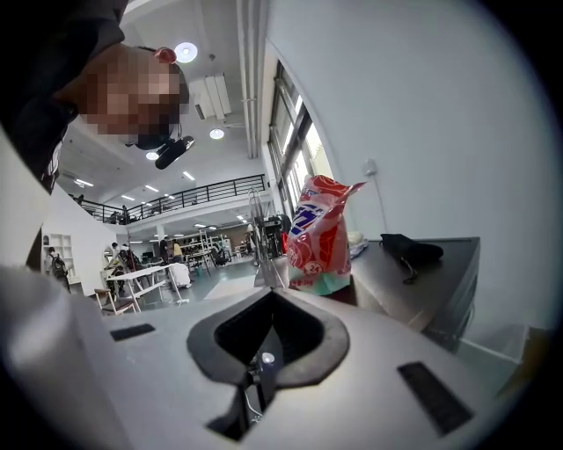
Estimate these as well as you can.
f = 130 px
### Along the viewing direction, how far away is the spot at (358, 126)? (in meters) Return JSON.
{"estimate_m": 0.68}

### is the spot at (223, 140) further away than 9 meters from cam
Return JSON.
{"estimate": false}

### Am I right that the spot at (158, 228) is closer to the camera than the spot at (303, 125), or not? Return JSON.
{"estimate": false}

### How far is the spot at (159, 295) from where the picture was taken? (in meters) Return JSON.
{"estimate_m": 2.32}

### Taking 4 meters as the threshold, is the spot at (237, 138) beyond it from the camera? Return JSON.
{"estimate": true}

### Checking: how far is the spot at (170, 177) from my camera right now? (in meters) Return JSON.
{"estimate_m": 4.81}

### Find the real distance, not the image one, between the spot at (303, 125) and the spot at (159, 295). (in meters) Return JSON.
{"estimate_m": 4.69}

